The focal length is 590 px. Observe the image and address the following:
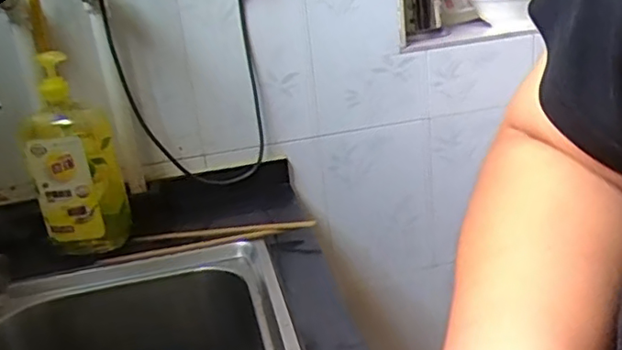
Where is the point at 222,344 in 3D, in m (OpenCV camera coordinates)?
(-0.120, 0.232, 0.803)

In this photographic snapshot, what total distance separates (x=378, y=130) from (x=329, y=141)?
8.8cm

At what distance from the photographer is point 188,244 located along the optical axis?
2.678 feet

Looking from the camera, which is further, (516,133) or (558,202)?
(516,133)

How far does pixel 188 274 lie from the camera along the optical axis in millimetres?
799

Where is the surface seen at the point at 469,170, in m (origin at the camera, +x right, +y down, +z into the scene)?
(0.314, -0.008, 1.172)

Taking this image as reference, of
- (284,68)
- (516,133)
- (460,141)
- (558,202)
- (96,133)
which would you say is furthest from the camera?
(460,141)

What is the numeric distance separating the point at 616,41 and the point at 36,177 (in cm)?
76.1

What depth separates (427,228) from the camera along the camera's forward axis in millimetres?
1185

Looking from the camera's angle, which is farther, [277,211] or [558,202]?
[277,211]

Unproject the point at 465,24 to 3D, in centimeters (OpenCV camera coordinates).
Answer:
(30.3, -29.5, 115.5)

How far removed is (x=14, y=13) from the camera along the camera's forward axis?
825mm

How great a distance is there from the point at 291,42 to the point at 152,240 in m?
0.385

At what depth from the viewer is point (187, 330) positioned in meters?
0.790

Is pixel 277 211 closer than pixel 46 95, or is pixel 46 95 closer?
pixel 46 95

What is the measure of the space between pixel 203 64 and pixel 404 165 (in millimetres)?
404

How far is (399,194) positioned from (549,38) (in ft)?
2.735

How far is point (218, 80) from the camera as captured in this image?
1.033 m

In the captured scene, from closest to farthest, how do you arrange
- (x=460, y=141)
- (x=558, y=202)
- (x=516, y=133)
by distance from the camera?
(x=558, y=202), (x=516, y=133), (x=460, y=141)

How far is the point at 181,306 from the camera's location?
790 mm

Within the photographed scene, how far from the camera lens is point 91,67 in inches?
36.71

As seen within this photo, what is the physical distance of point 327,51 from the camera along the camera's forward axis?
3.213 feet

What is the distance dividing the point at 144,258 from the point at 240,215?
23.7 centimetres
